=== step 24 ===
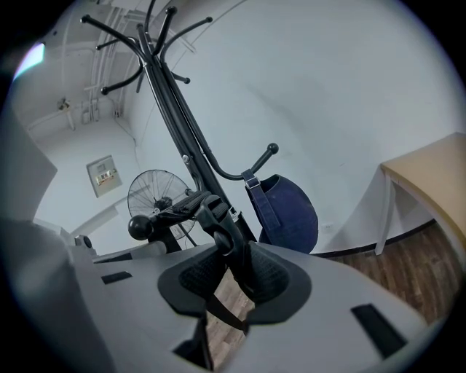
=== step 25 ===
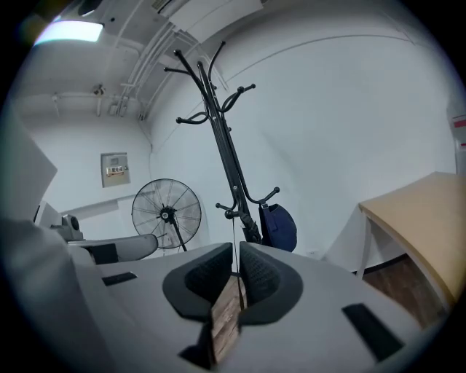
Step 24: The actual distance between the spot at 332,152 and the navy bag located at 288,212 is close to 61.1 cm.
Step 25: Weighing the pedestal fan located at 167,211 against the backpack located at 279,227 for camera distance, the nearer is the backpack.
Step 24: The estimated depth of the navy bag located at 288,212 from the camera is 17.4 cm.
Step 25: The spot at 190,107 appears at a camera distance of 118.8 cm.
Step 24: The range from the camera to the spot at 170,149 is 111.7 cm.
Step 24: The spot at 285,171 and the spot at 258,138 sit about 27.4 cm from each other.
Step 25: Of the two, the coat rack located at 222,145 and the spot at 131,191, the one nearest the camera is the coat rack located at 222,145.
